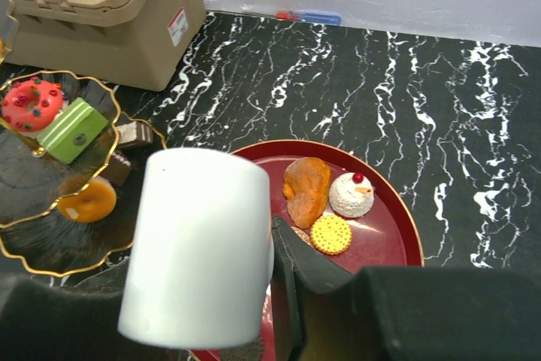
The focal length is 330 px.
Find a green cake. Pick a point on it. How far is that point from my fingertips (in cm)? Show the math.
Where the fingertips would meet: pixel (233, 222), depth ~ 14.9 cm
Green cake: pixel (65, 138), depth ~ 32.4 cm
Ahead = object depth - fingertip depth = 32.4 - 14.9 = 17.5 cm
Right of the fingertips ~ -17.7 cm
Down from the fingertips ~ -6.3 cm
Straight-line distance = sqrt(ahead**2 + right**2 + down**2) = sqrt(17.5**2 + (-17.7)**2 + (-6.3)**2) = 25.7 cm
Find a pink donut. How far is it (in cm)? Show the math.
Position in the image: (31, 103)
Opposite edges: (15, 127), (47, 82)
Span in the image = sqrt((47 - 15)**2 + (127 - 82)**2) = 55 px
Actual span ~ 6.1 cm
Distance = focal length * actual span / span in the image = 330 * 6.1 / 55 = 36.6 cm
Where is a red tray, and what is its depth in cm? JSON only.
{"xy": [386, 240], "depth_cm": 39.1}
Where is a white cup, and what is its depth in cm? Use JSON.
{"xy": [202, 252], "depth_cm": 7.9}
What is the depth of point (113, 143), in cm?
32.6
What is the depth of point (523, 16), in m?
0.484
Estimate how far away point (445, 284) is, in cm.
3.3
